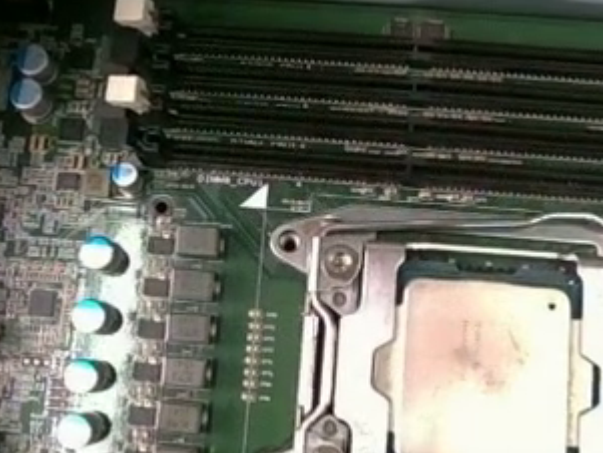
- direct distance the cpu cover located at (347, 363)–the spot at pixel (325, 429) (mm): 16
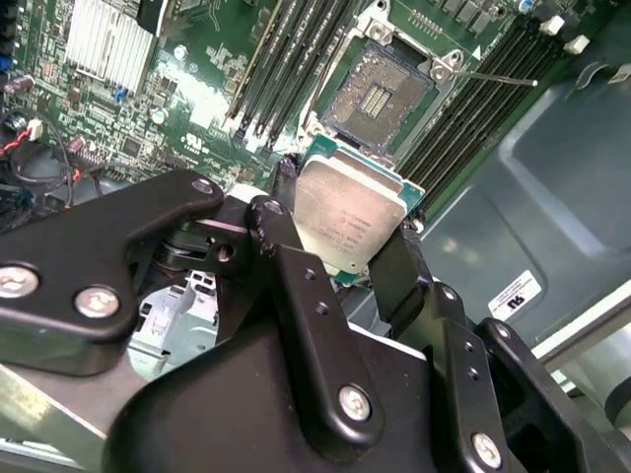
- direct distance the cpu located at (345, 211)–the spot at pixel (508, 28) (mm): 176
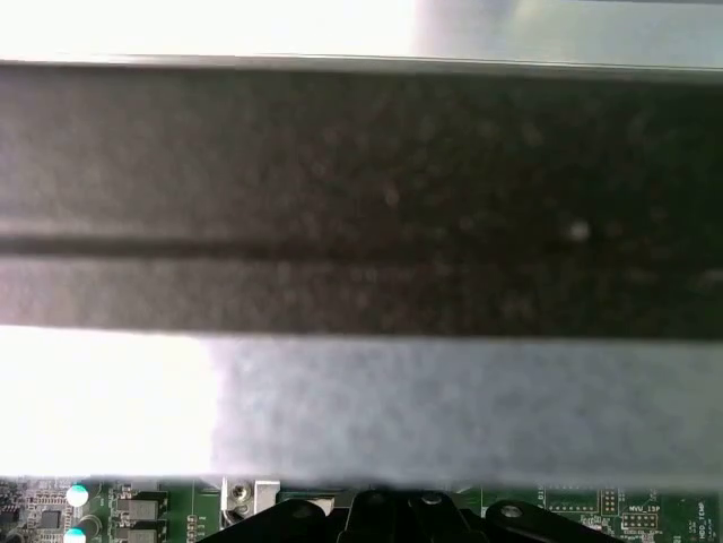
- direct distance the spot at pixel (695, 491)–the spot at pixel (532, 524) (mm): 117
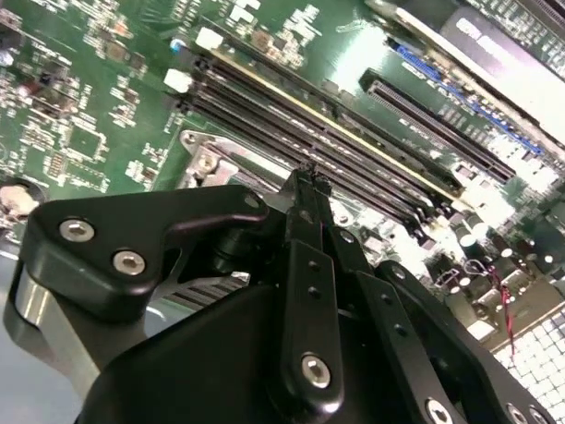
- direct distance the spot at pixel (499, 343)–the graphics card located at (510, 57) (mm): 183
